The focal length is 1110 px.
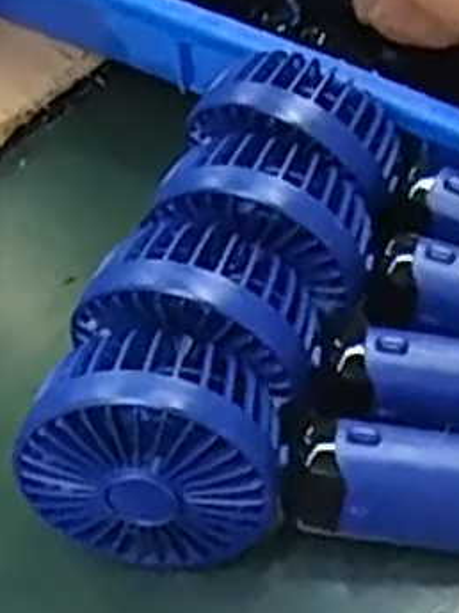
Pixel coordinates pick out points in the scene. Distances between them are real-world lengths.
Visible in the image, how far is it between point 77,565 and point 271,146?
17.3cm

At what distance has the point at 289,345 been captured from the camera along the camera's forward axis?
1.273 feet

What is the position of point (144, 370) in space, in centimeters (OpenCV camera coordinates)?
(-2.7, 2.0, 35.9)

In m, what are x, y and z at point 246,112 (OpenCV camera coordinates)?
(0.007, -0.075, 0.427)

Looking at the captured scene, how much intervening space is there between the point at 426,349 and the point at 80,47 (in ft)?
0.856

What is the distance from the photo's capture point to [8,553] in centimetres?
42.7

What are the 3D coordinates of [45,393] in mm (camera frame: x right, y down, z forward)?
(-61, 29, 377)

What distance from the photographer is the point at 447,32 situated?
441mm

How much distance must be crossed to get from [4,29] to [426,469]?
1.099 feet

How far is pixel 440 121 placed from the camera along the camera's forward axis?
43.7 centimetres

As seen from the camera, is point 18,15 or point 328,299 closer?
point 328,299

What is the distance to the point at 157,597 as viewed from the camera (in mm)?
410

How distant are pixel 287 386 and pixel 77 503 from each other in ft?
0.270

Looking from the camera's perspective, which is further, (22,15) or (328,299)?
(22,15)

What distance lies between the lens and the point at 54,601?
417 millimetres

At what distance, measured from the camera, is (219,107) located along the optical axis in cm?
43.1

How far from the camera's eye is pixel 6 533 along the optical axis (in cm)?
43.1

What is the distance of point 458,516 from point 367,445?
4.1cm

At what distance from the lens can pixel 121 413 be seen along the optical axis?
1.173 feet

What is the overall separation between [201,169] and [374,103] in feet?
0.268
